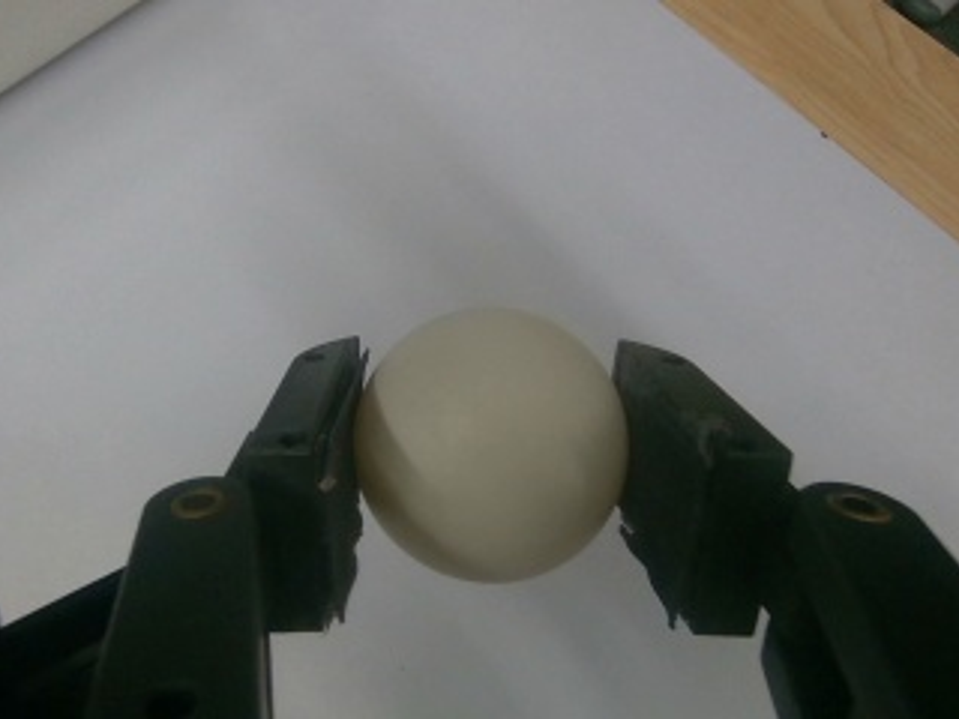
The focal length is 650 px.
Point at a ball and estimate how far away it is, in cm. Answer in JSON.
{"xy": [492, 441], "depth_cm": 7.5}
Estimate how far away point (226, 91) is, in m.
0.242
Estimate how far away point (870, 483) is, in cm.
21.3
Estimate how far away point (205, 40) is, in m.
0.247
